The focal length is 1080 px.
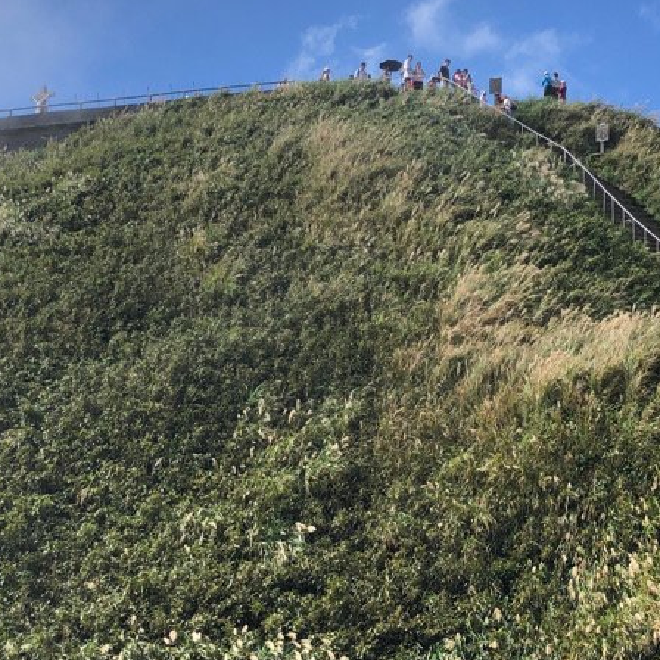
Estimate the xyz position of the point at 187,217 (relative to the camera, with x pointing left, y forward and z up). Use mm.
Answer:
(2972, 23566, 2405)

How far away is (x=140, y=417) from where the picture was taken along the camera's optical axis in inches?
666

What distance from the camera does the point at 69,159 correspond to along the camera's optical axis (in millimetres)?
28898

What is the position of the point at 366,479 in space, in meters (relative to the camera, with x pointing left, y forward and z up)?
(-0.49, 14.40, -1.98)

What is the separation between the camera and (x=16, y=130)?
34700 mm

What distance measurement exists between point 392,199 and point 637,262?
5324 millimetres

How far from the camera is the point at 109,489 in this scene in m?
15.6

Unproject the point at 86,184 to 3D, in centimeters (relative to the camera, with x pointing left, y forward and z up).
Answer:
(561, 2617, 340)

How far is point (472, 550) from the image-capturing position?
12.6 m

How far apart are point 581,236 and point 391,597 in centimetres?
1226

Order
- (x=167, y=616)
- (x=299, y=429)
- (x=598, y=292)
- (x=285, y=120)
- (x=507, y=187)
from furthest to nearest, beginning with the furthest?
(x=285, y=120), (x=507, y=187), (x=598, y=292), (x=299, y=429), (x=167, y=616)

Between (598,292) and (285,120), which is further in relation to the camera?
(285,120)

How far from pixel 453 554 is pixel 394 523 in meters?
0.98

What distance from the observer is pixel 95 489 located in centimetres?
1559

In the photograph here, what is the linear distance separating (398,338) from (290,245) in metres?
4.86

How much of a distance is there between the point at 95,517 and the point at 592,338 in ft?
24.6

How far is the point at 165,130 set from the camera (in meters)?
29.9

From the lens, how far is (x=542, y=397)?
1433 centimetres

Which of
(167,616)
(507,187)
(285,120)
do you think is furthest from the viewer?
(285,120)

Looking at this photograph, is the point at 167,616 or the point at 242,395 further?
the point at 242,395

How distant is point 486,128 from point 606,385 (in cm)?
1677

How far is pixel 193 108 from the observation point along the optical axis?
31.8 metres
